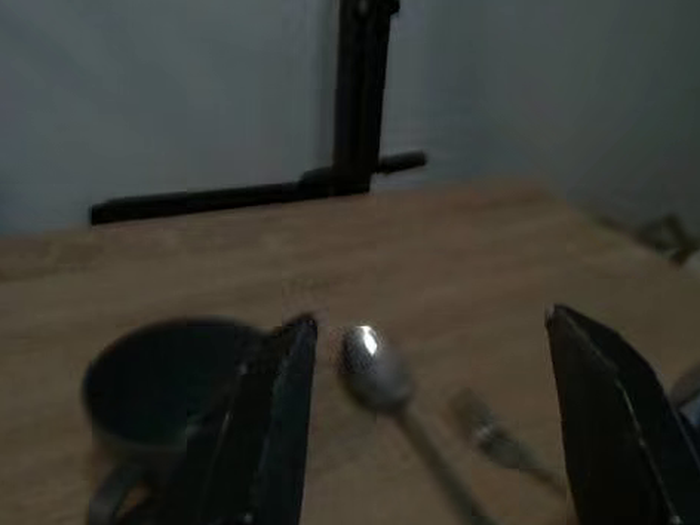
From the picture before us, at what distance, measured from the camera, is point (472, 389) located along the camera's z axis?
1.257 ft

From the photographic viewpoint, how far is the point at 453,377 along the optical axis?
392 millimetres

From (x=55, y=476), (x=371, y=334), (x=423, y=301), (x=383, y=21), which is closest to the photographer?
(x=55, y=476)

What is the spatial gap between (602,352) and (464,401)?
297 mm

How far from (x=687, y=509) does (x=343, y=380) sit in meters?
0.319

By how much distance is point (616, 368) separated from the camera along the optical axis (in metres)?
0.082

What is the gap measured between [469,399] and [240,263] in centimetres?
22.3

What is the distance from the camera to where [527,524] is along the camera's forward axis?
0.297 metres

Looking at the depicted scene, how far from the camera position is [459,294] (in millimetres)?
487

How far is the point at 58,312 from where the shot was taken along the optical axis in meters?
0.421

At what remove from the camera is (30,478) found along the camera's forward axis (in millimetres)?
300

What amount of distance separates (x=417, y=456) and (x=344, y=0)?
2.585 feet

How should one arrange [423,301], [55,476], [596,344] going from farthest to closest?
[423,301], [55,476], [596,344]

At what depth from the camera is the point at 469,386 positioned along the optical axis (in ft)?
1.265

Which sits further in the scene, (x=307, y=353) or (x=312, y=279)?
(x=312, y=279)

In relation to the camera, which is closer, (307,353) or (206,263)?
(307,353)

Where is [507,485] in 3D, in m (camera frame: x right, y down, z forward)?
(0.084, 0.119, 0.318)

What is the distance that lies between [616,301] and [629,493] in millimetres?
465

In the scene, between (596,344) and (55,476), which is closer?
(596,344)

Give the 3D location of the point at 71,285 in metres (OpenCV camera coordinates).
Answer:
(-0.204, 0.016, 0.451)

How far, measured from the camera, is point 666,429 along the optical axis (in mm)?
72

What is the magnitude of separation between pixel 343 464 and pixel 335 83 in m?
0.842

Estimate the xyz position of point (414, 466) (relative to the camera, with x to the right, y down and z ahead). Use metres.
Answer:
(0.035, 0.110, 0.326)
